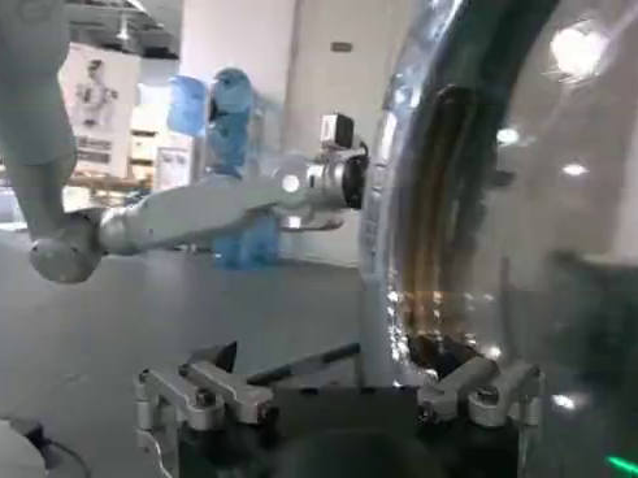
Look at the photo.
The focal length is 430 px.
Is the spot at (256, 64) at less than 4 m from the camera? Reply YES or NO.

YES

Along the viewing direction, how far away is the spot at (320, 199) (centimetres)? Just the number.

55.8

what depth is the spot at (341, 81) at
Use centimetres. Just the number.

323.3

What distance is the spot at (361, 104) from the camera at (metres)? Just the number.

3.222

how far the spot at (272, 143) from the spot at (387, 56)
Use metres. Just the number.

1.068

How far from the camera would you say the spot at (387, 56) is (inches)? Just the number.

123.6

